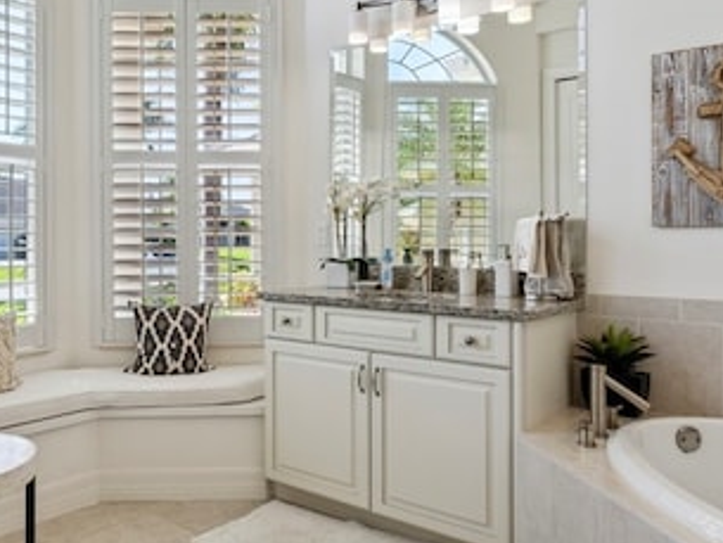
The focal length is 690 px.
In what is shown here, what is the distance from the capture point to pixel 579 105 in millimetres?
2906

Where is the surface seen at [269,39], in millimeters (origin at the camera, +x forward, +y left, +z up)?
(3522, 498, 1225)

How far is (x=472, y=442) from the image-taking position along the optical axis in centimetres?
256

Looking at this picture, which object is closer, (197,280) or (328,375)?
(328,375)

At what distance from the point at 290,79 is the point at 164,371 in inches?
64.5

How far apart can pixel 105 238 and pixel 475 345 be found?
1951 millimetres

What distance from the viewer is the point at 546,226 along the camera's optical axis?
2.83 meters

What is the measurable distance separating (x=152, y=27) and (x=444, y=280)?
1956mm

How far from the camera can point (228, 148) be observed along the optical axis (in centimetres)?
351

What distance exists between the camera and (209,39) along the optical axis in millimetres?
3460

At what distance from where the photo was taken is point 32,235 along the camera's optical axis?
3175mm

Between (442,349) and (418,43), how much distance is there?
1476 millimetres

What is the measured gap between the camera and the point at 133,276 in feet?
11.2

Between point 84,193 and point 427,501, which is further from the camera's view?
point 84,193

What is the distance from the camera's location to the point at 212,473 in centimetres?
312

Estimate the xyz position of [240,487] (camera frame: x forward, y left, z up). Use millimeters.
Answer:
(3152, 570, -982)

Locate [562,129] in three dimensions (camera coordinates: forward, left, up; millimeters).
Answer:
(2941, -794, 587)

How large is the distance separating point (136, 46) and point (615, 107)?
2267mm

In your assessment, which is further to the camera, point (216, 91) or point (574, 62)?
point (216, 91)

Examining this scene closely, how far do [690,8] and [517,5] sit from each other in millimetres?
624

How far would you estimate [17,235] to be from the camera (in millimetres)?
3107
